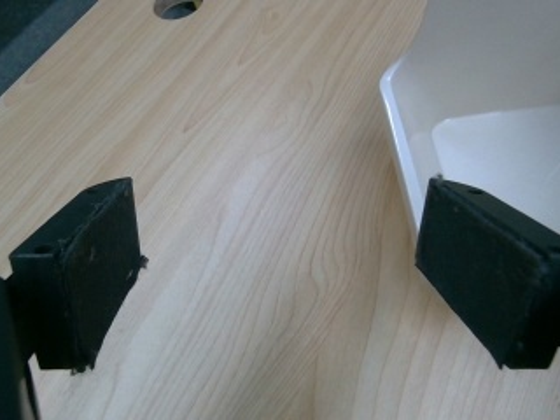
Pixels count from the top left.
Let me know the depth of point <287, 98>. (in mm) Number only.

288

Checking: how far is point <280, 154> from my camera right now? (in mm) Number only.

266

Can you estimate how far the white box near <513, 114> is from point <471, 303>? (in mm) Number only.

221

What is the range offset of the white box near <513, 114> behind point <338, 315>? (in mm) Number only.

47

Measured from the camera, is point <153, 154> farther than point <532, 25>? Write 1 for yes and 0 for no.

1

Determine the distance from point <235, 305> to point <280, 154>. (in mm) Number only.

108

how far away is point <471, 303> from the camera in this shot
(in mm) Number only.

89

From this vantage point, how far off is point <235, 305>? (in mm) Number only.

221

